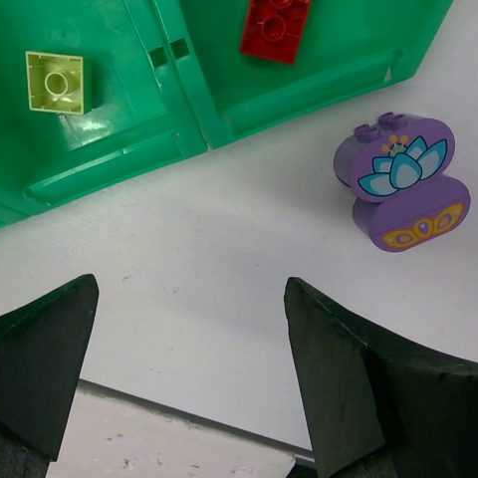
On the horizontal axis of the image, the gripper is positioned relative to the red brick at 277,28 on the left.
Horizontally in the image, the square yellow-green brick at 57,83 is, relative to the red brick at 277,28, to the left.
